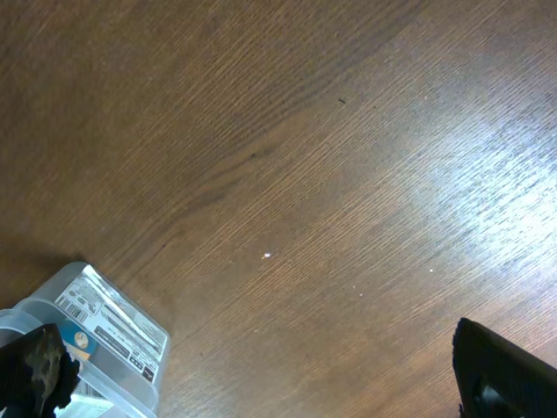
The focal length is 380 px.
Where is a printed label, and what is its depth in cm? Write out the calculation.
Location: (92, 302)
Endpoints: (71, 283), (158, 361)
Size in pixels = sqrt((158 - 71)^2 + (361 - 283)^2) = 117 px
True size ≈ 8.8 cm
Distance = focal length * true size / size in pixels = 380 * 8.8 / 117 = 28.6 cm
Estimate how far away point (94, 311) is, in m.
0.270
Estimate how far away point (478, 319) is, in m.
0.318
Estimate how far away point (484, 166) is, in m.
0.277
